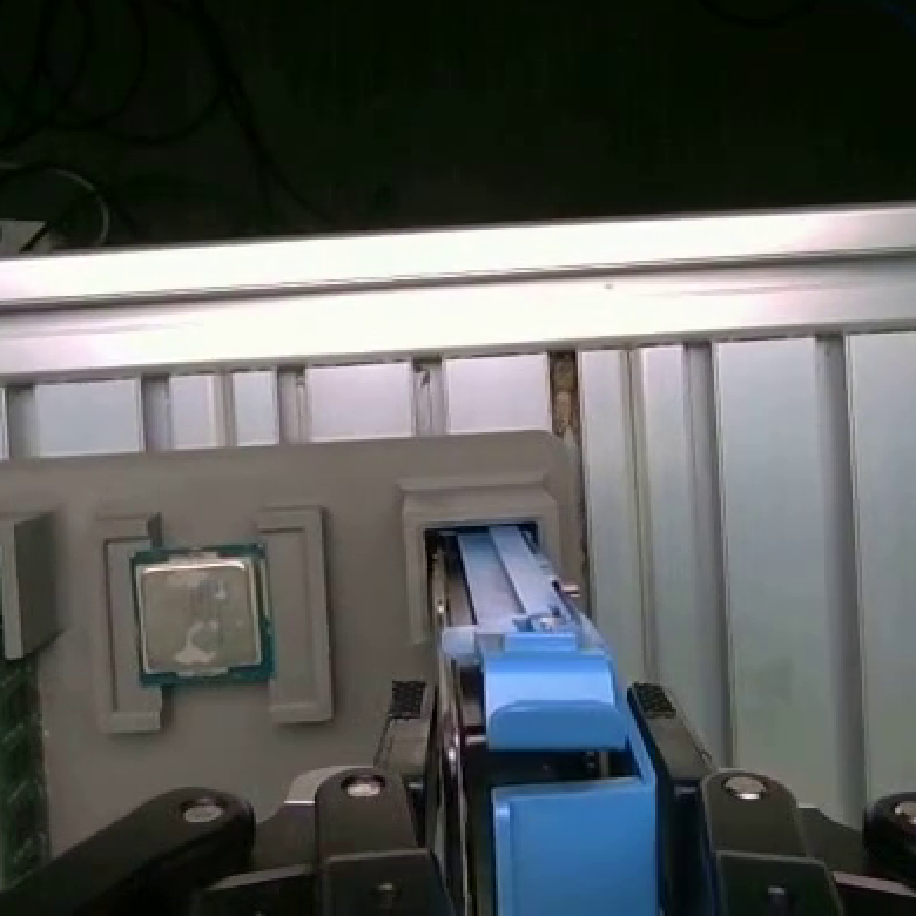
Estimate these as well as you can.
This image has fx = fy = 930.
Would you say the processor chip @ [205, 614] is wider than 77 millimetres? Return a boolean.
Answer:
False
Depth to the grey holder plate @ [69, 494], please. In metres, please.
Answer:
0.262 metres
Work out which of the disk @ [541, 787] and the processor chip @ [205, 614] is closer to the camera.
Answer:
The disk
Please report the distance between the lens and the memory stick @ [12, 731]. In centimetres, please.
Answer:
24.8 centimetres
